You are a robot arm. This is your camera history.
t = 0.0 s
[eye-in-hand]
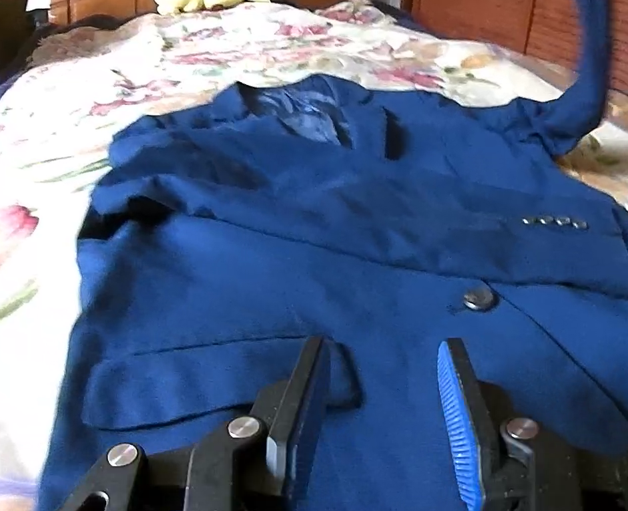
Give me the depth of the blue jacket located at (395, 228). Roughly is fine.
269 millimetres

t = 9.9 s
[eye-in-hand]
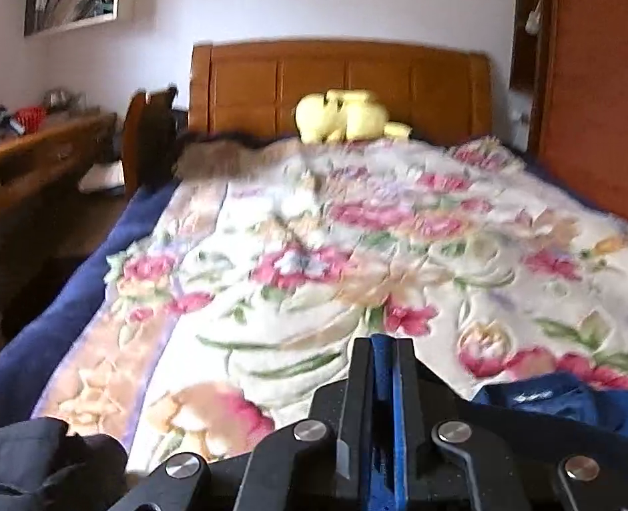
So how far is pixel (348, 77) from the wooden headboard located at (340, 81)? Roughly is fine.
43 millimetres

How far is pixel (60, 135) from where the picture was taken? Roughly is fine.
1324 millimetres

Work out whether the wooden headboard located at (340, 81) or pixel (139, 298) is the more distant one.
The wooden headboard located at (340, 81)

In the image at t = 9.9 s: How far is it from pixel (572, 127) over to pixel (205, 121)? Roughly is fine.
1525 millimetres

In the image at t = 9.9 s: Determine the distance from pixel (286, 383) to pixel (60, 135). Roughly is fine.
1408 millimetres

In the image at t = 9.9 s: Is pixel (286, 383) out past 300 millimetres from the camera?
Yes

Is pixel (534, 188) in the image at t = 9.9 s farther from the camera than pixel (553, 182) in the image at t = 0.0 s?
Yes

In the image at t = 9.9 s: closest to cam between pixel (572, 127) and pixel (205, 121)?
Pixel (572, 127)

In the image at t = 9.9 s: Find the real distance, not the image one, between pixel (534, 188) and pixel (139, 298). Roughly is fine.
1186 millimetres

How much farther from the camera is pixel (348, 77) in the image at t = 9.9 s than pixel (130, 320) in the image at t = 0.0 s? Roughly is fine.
1513 millimetres

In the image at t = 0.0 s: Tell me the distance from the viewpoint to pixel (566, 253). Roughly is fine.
245 millimetres

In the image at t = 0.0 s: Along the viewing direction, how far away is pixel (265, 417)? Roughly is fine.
86 millimetres

